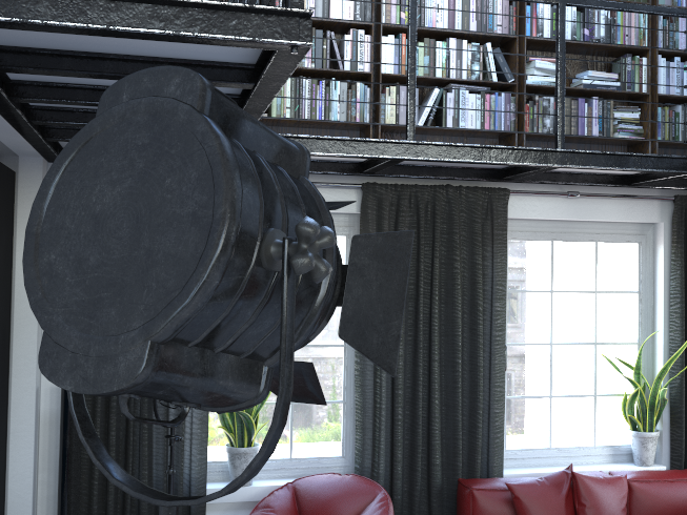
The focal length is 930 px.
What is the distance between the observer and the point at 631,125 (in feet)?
18.8

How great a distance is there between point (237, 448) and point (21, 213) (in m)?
1.74

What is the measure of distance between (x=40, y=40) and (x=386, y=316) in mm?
1846

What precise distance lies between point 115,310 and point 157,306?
6cm

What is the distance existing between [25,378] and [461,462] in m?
2.51

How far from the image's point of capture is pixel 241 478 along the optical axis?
41.8 inches

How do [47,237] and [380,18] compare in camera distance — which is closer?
[47,237]

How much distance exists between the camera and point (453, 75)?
5.48 m

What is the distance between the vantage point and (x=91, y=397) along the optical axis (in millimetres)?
5249

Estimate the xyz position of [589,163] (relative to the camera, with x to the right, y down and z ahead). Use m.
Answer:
(1.33, -0.51, 4.94)

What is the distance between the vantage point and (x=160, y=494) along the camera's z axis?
45.1 inches

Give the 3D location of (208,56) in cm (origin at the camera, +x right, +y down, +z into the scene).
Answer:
(-41, -61, 286)

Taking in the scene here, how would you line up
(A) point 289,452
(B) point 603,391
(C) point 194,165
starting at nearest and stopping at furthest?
(C) point 194,165 < (A) point 289,452 < (B) point 603,391

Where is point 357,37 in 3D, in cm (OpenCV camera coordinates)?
(8, -128, 537)

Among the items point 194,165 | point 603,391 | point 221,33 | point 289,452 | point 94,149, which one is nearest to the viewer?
point 194,165

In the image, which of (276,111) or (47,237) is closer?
(47,237)

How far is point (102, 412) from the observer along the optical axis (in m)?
5.24

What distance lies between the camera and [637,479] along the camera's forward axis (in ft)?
18.4

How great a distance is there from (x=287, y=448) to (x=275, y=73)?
135 inches

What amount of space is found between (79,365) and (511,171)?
482cm

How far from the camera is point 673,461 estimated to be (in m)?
5.97

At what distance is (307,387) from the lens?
1.33m

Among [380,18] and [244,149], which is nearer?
[244,149]
